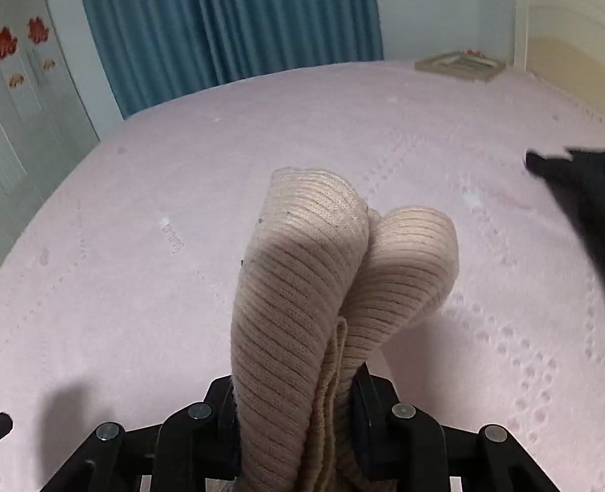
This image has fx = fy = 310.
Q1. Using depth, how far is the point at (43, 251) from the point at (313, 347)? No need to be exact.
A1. Looks like 87 cm.

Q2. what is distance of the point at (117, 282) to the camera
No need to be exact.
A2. Around 46 cm.

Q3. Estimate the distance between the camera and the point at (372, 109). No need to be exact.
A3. Looks like 81 cm.

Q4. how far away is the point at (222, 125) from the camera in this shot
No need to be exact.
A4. Approximately 91 cm.

